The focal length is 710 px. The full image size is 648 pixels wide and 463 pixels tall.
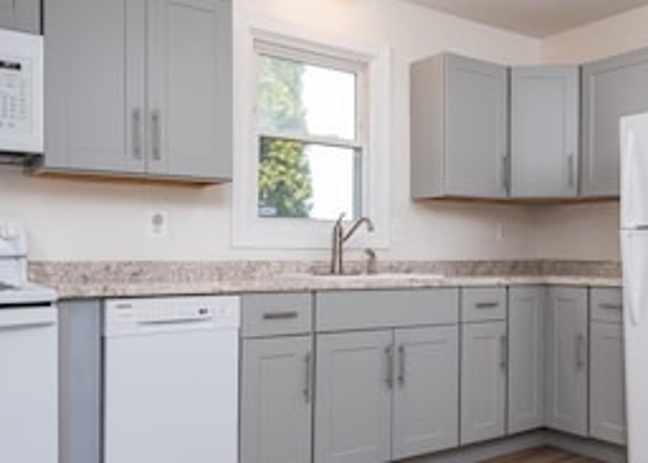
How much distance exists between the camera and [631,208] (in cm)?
292

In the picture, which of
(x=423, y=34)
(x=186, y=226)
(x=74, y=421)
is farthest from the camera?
(x=423, y=34)

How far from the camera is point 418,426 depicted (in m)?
3.17

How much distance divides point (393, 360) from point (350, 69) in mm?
1675

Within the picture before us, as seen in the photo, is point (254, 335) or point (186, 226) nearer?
point (254, 335)

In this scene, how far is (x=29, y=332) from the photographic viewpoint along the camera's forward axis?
239 cm

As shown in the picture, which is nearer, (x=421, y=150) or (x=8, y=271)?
(x=8, y=271)

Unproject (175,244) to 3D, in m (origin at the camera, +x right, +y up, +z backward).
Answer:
(-0.62, -0.06, -3.31)

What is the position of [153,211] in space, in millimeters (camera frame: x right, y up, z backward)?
(-702, 82, -3272)

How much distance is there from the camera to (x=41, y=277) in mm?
3001

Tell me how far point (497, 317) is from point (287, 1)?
6.19ft

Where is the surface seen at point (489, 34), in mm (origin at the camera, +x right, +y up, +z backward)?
(1059, 1235, -4365)

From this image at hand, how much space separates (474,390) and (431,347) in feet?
1.15

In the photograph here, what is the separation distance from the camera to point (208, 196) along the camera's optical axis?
11.2 ft

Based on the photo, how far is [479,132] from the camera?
3856 mm

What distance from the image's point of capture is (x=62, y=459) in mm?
2458

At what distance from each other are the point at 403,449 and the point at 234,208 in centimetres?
136

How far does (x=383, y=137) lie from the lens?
3899 mm

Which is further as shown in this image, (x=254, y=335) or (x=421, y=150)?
(x=421, y=150)

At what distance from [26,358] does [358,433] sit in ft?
4.29

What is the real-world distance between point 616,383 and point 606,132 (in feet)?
4.40

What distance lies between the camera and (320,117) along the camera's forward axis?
3828 millimetres

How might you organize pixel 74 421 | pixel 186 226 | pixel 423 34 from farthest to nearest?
pixel 423 34, pixel 186 226, pixel 74 421
